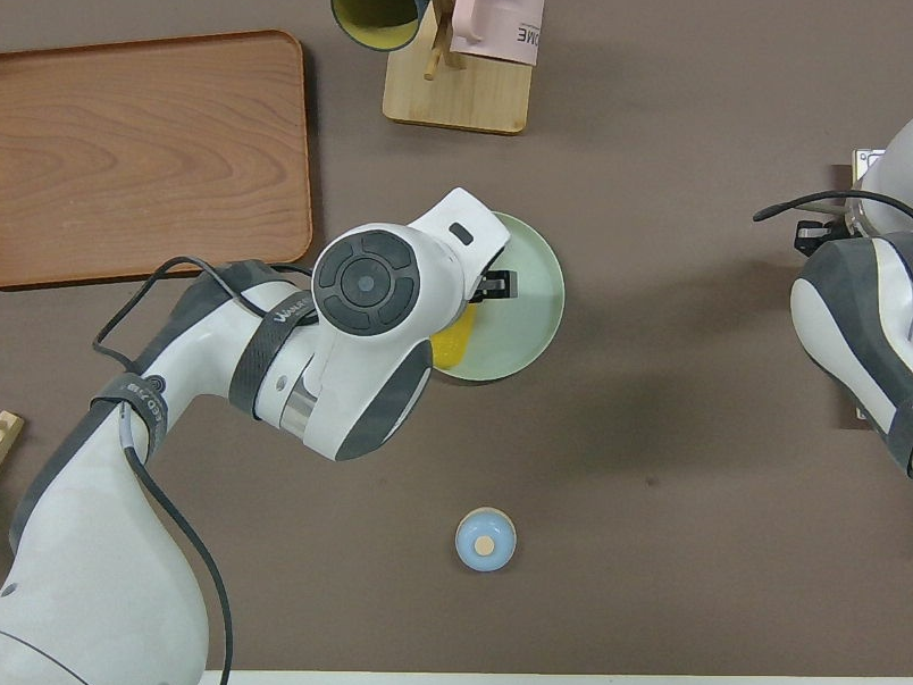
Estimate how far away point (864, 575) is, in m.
0.83
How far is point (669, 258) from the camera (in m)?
0.86
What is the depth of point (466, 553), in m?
0.80
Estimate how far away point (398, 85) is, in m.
0.86
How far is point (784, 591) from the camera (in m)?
0.83
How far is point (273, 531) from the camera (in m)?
0.83
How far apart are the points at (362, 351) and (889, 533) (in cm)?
63.5
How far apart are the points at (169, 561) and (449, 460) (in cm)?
44.6
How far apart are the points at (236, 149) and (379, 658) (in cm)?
56.8
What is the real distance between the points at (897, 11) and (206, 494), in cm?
93.7
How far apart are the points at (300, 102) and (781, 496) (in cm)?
68.2
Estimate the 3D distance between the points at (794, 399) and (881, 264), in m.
0.35
